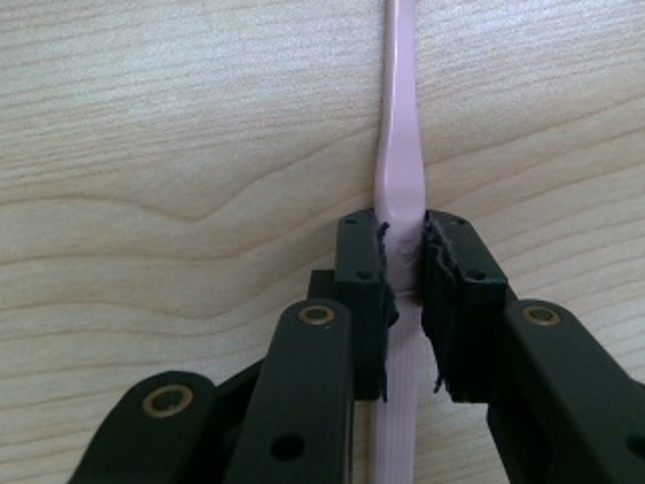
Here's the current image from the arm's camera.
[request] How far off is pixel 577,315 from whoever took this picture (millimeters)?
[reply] 109
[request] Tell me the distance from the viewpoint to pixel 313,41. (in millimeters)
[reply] 96
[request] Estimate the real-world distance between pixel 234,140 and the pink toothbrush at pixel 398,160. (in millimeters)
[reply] 37
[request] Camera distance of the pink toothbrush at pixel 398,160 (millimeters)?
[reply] 95
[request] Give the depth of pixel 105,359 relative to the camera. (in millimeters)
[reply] 112
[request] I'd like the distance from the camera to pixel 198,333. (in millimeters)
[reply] 111
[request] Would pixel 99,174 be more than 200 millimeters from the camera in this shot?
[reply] no
